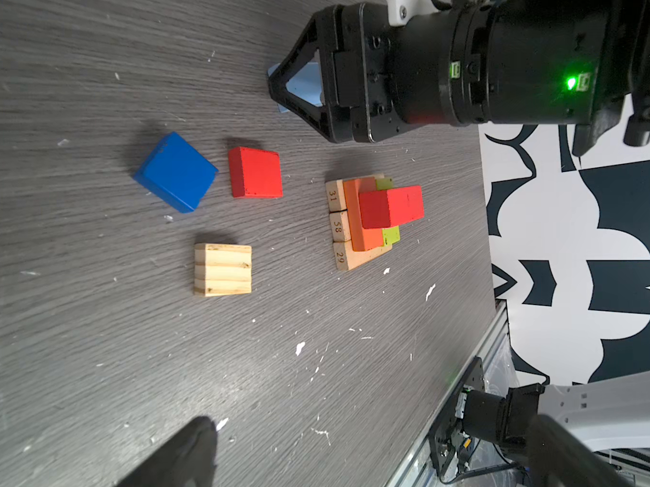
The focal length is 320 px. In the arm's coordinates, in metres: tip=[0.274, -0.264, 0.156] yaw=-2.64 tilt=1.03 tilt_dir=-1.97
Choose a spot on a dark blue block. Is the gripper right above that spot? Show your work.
Dark blue block: at (175, 173)
Spot straight below the gripper: (162, 365)
Error right in the picture ≈ -0.006 m, ignoring height (the point only appears right of the landing spot because of the viewpoint)
Error up in the picture ≈ 0.098 m
Picture right, in the arm's axes = (cos(yaw), sin(yaw)) = (cos(-2.64), sin(-2.64)) = (-0.877, -0.481)
Picture up, in the arm's axes = (-sin(yaw), cos(yaw)) = (0.481, -0.877)
Move = error right × picture right + error up × picture up = -0.006 × (-0.877, -0.481) + 0.098 × (0.481, -0.877) = (0.052, -0.083) m
New position = tip + move = (0.274, -0.264) + (0.052, -0.083) = (0.326, -0.347) m
Distance to move = √(0.052² + (-0.083)²) = 0.098 m
Lined up (within 0.02 m)? 0.098 ≥ 0.02, so no
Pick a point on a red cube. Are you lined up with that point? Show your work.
Red cube: at (252, 165)
Spot straight below the gripper: (162, 365)
Error right in the picture ≈ 0.040 m
Error up in the picture ≈ 0.115 m
Picture right, in the arm's axes = (cos(yaw), sin(yaw)) = (cos(-2.64), sin(-2.64)) = (-0.877, -0.481)
Picture up, in the arm's axes = (-sin(yaw), cos(yaw)) = (0.481, -0.877)
Move = error right × picture right + error up × picture up = 0.040 × (-0.877, -0.481) + 0.115 × (0.481, -0.877) = (0.020, -0.120) m
New position = tip + move = (0.274, -0.264) + (0.020, -0.120) = (0.294, -0.384) m
Distance to move = √(0.020² + (-0.120)²) = 0.122 m
Lined up (within 0.02 m)? 0.122 ≥ 0.02, so no
